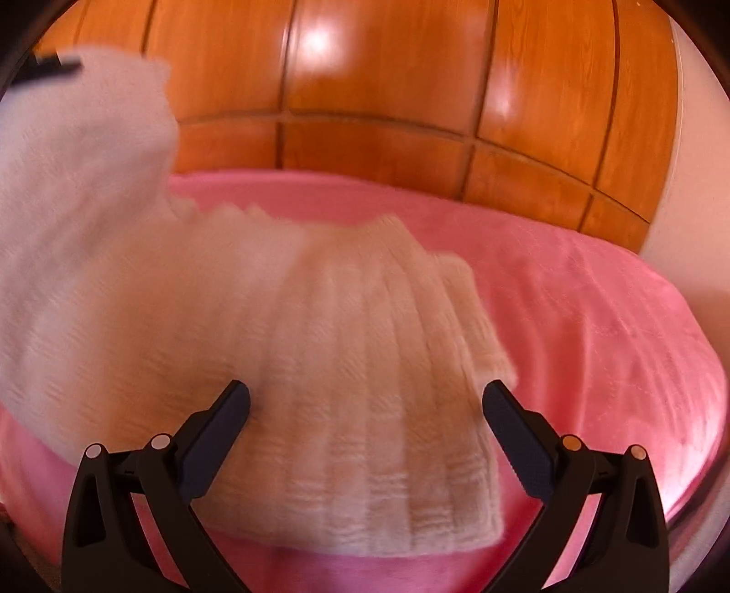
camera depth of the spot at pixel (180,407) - 0.106 metres
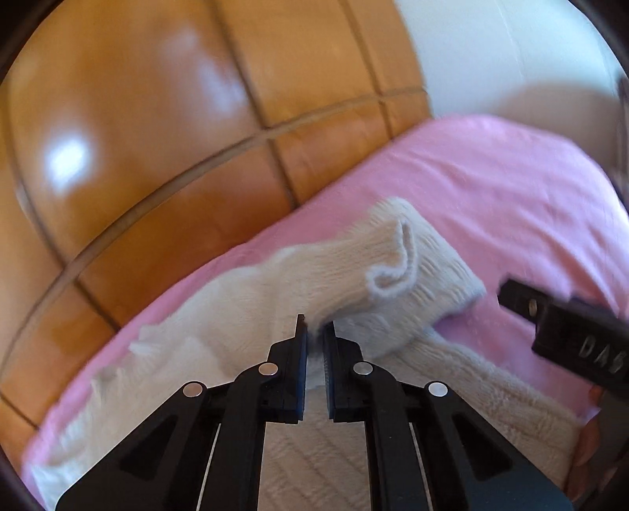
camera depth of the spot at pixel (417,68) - 0.652 metres
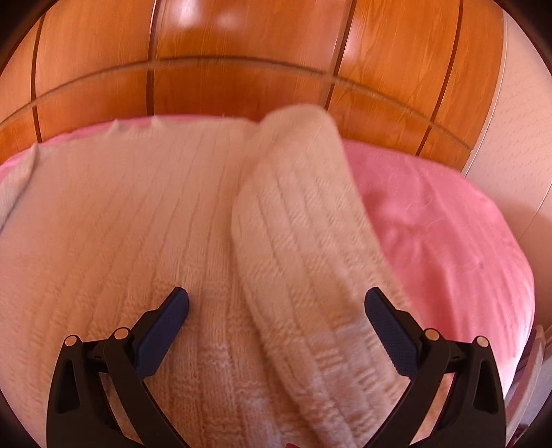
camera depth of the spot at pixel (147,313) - 0.076 metres
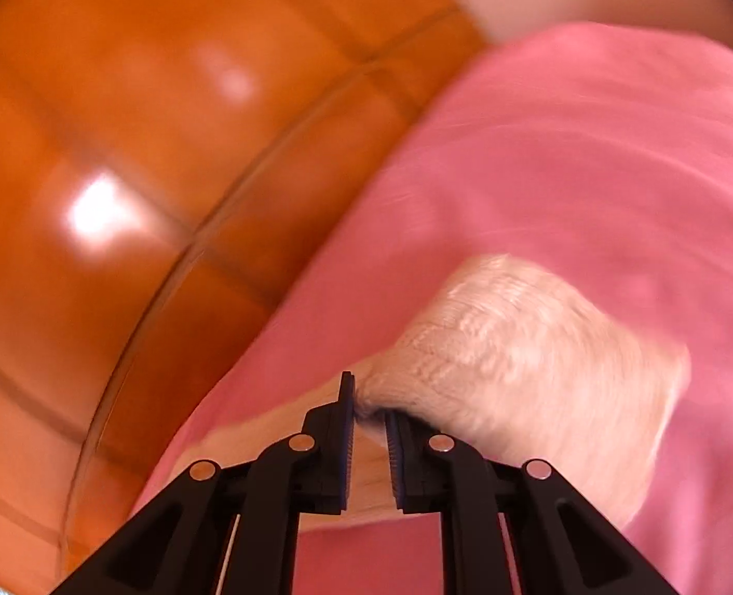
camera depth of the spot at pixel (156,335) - 0.389 metres
